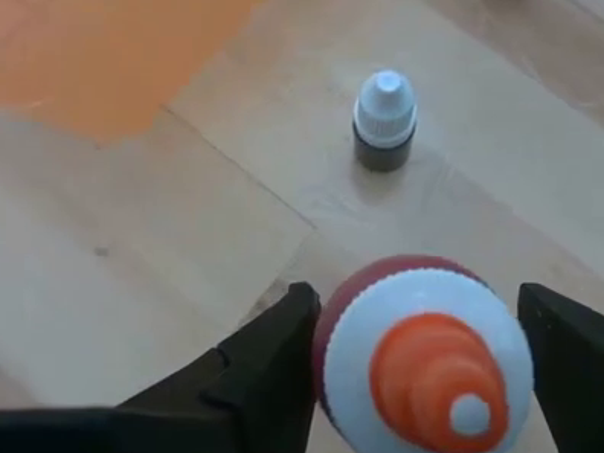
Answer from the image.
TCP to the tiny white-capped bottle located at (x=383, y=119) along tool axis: 3.5 cm
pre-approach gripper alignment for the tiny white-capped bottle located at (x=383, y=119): 0.8 cm to the left, 3.4 cm up
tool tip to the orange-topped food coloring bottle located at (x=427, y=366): 4.5 cm
